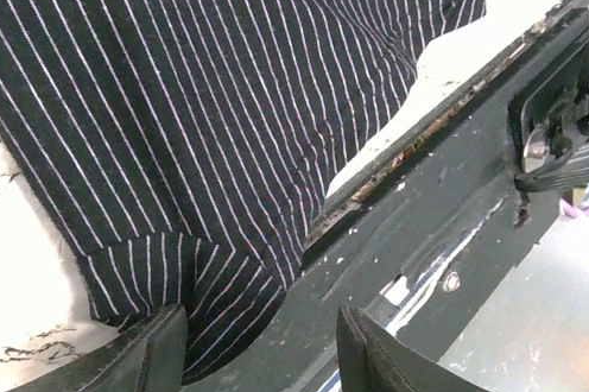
Question: Along the approach vector, what's the offset from the TCP to the striped cloth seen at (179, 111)? Answer in a sentence.
Answer: To be level with the striped cloth, the gripper must still advance 3.8cm.

Question: Within 2cm, is the end effector aimed at the striped cloth? Reply YES or NO.
Answer: NO

